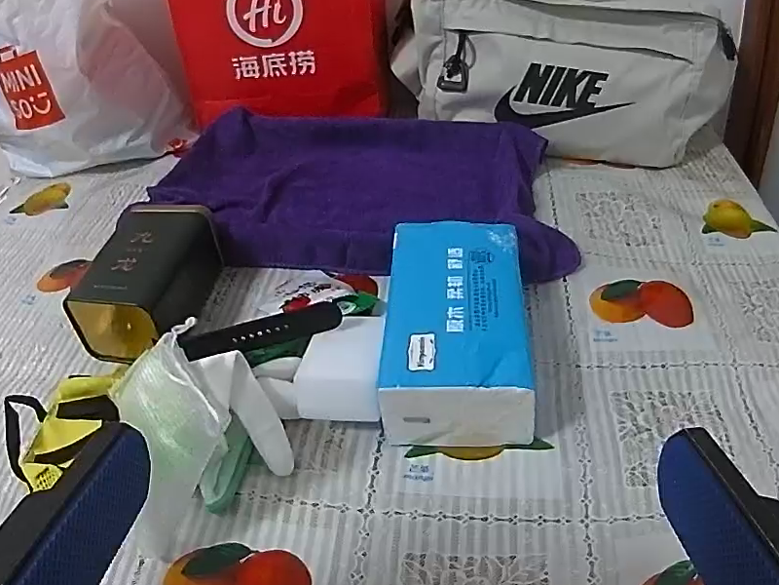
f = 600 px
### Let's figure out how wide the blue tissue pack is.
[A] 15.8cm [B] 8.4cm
B

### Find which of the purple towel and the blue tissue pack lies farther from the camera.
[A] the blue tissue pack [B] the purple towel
B

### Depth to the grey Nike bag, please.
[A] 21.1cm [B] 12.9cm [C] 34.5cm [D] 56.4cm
D

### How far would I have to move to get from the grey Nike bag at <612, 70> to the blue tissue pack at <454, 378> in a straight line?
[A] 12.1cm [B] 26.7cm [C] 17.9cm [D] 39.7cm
D

